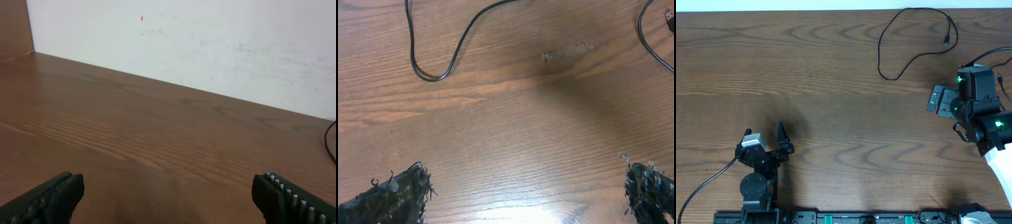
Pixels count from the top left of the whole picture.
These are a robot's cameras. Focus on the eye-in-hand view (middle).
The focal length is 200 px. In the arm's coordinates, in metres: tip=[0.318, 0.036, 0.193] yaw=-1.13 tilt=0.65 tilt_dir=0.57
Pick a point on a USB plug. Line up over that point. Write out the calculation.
USB plug: at (672, 18)
Where the gripper would land: (535, 165)
Offset right in the picture ≈ 0.206 m
Offset up in the picture ≈ 0.215 m
Picture right, in the arm's axes = (cos(yaw), sin(yaw)) = (cos(-1.13), sin(-1.13)) = (0.427, -0.904)
Picture up, in the arm's axes = (-sin(yaw), cos(yaw)) = (0.904, 0.427)
Move = offset right × picture right + offset up × picture up = 0.206 × (0.427, -0.904) + 0.215 × (0.904, 0.427) = (0.282, -0.094) m
Goal = tip + move = (0.318, 0.036) + (0.282, -0.094) = (0.600, -0.058) m
Length of the move = √(0.282² + (-0.094)²) = 0.297 m
Lined up to begin with (within 0.02 m)? 0.297 ≥ 0.02, so no
